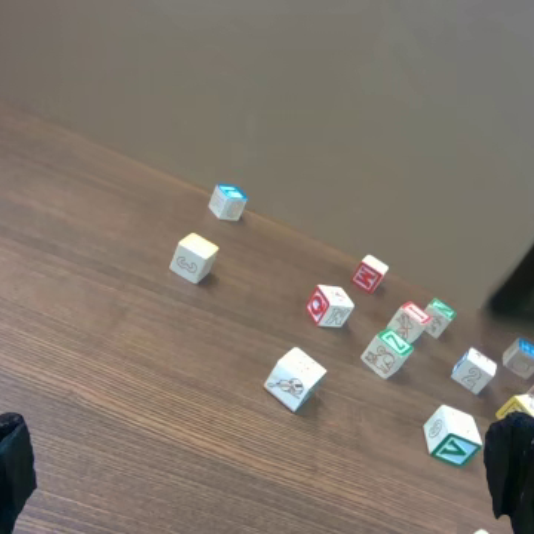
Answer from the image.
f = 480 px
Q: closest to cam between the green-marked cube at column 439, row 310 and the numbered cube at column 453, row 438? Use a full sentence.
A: Out of the green-marked cube at column 439, row 310 and the numbered cube at column 453, row 438, closest to the camera is the numbered cube.
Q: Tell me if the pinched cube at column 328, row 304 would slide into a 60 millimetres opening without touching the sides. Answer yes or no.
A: yes
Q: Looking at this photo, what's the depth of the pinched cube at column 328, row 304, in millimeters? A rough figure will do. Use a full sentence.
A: From where the picture was taken, the pinched cube at column 328, row 304 is about 451 millimetres away.
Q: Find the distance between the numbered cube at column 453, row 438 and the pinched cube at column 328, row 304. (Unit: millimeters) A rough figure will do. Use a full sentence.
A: The vector from the numbered cube at column 453, row 438 to the pinched cube at column 328, row 304 has a length of 154 millimetres.
